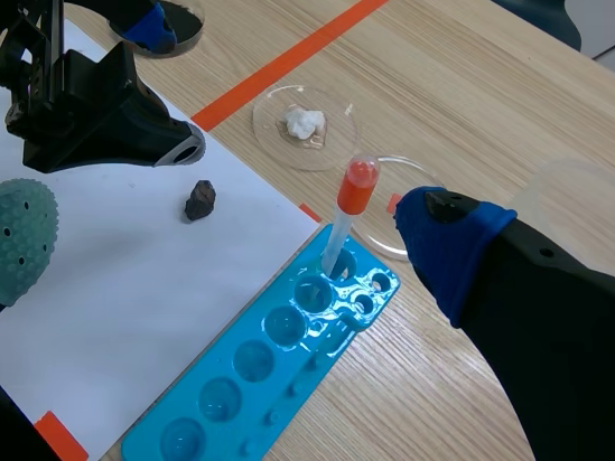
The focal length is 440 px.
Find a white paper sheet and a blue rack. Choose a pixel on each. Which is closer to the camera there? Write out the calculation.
White paper sheet: at (139, 288), depth ≈ 28.6 cm
Blue rack: at (243, 391), depth ≈ 25.1 cm
Compare the depths: 25.1 < 28.6
Answer: blue rack
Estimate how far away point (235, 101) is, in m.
0.380
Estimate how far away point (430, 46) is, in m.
0.461
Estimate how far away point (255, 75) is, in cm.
39.9
